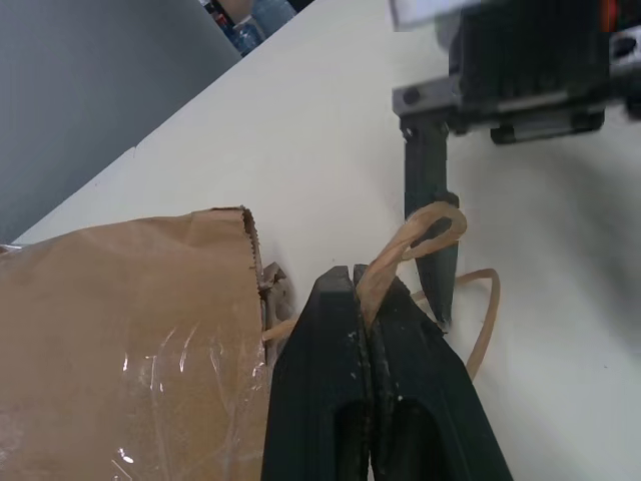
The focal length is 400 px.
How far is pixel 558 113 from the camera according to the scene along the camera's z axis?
0.12m

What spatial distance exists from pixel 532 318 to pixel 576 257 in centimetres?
3.0

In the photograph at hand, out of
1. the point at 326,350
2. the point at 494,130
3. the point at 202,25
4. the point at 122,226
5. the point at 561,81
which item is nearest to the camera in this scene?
the point at 326,350

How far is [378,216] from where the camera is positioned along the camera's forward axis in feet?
0.71

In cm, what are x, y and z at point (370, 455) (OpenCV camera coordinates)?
(0.8, 3.5, 6.6)

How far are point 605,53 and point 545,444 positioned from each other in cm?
11.5

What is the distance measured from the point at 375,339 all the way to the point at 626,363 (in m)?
0.11

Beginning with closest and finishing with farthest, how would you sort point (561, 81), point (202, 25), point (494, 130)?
point (561, 81), point (494, 130), point (202, 25)

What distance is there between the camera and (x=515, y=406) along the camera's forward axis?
13.5cm

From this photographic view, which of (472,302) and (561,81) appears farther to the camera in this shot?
(472,302)

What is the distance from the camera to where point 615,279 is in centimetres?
14.2

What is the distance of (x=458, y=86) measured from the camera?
0.12 meters

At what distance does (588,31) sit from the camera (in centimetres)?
10.0

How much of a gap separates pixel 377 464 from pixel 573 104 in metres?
0.11

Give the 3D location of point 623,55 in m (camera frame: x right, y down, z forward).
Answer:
(0.080, -0.050, 0.104)

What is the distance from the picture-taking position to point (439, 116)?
0.14m

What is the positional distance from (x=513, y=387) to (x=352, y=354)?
10.2 centimetres

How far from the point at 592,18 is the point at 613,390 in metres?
0.11

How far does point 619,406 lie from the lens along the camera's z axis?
0.401ft

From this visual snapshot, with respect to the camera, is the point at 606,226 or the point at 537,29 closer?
the point at 537,29

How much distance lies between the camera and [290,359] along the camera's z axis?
0.07m

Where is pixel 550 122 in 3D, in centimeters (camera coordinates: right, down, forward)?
(7.3, -3.9, 12.4)

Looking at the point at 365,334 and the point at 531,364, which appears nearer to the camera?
the point at 365,334
